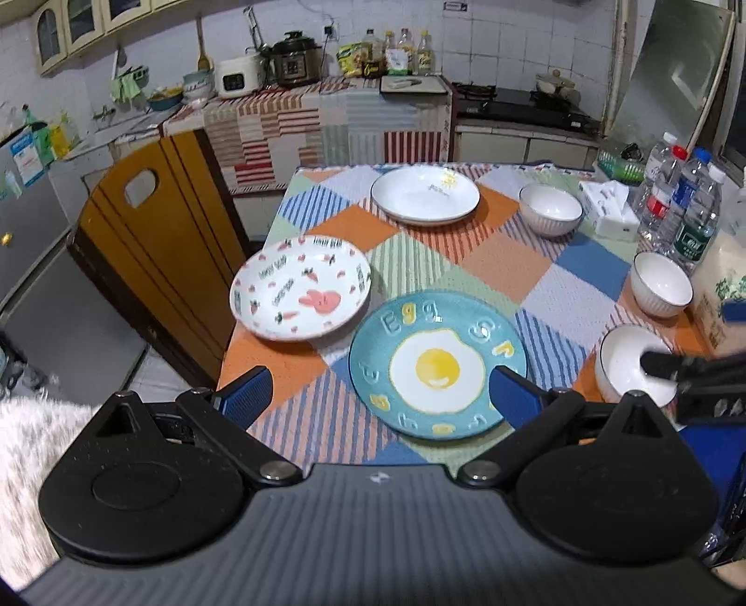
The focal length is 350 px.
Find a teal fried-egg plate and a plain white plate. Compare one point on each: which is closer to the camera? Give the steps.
Teal fried-egg plate: at (438, 364), depth ~ 39.1 cm
Plain white plate: at (424, 196), depth ~ 65.6 cm
Comparison: 39.1 < 65.6
Closer to the camera: teal fried-egg plate
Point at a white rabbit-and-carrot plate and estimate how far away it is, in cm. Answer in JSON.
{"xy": [301, 287], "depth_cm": 49.2}
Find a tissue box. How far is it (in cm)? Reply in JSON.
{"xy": [608, 205], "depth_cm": 53.9}
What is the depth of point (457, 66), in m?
1.52
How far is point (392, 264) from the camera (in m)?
0.53
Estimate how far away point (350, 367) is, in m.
0.37
